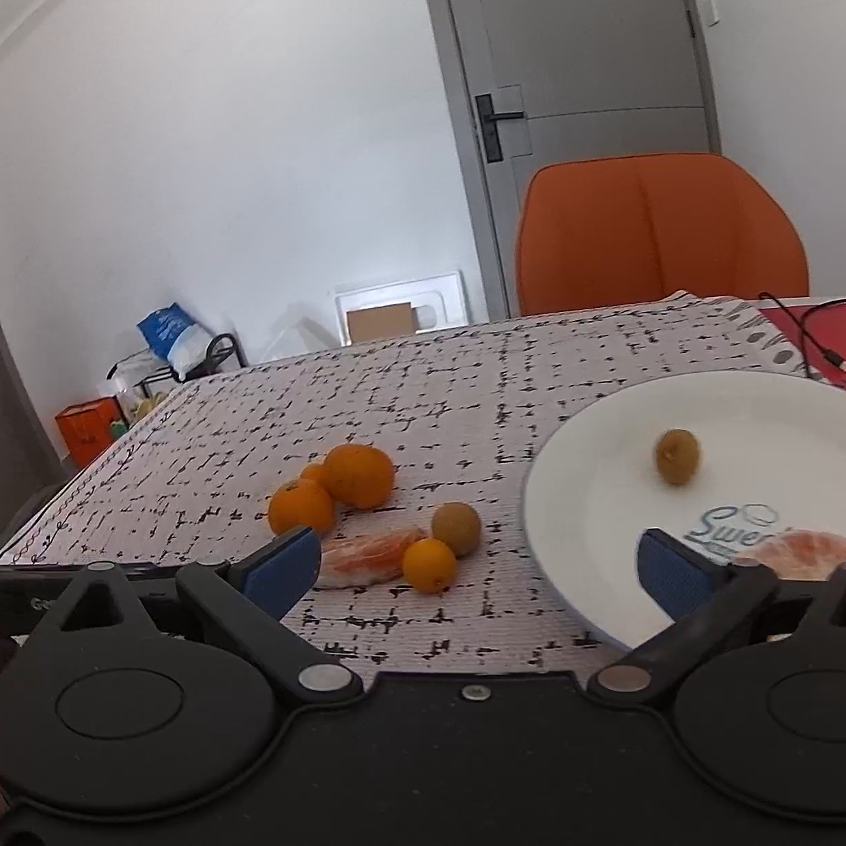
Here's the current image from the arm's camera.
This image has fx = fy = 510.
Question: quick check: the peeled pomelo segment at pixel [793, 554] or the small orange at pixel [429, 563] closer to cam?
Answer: The peeled pomelo segment

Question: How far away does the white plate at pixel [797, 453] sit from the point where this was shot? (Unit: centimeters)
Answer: 24 centimeters

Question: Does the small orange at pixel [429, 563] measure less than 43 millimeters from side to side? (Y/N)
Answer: Y

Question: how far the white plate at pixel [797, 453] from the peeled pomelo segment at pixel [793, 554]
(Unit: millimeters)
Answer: 89 millimeters

